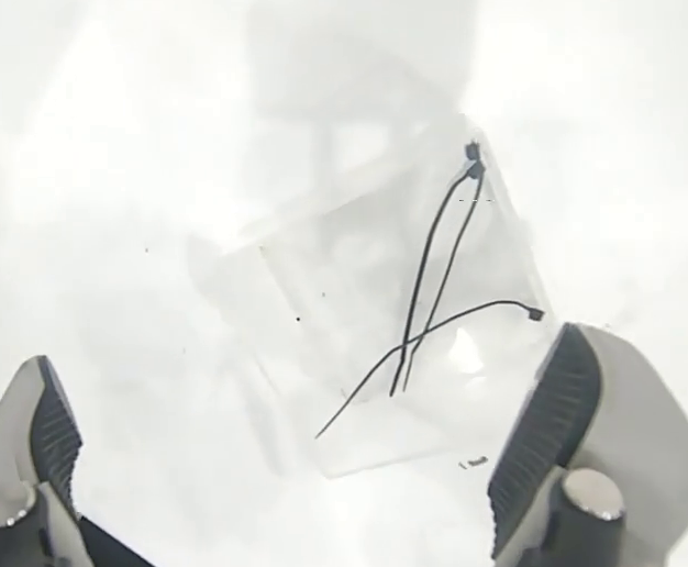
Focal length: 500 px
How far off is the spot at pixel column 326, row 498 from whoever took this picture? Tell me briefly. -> Close to 23.4 centimetres.
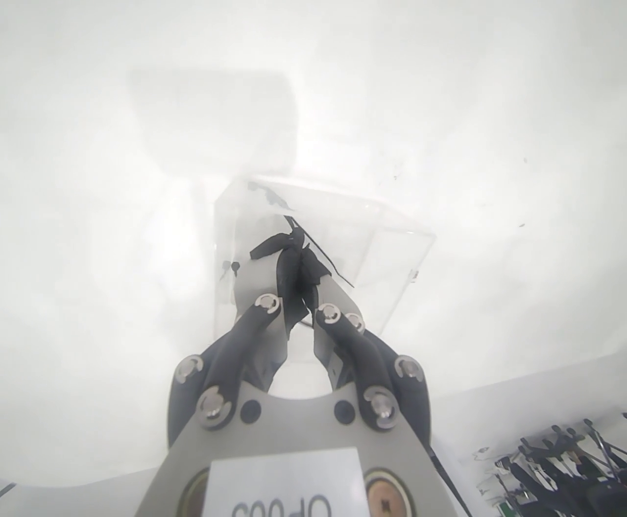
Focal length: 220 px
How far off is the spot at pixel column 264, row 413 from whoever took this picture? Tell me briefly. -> Close to 6.1 centimetres.
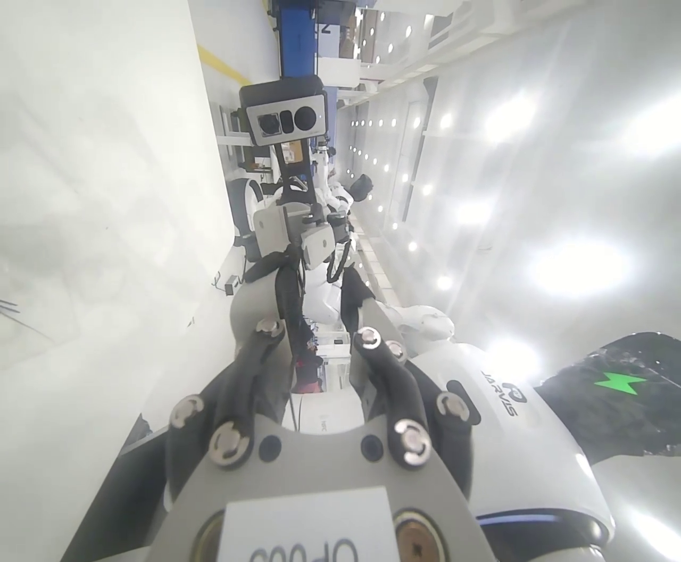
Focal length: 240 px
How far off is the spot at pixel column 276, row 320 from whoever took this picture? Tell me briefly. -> Close to 10.0 centimetres.
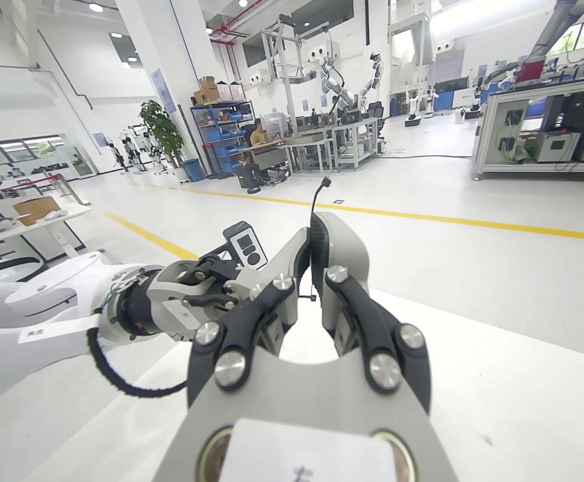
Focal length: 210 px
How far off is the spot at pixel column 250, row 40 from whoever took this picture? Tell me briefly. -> Close to 597.4 centimetres.
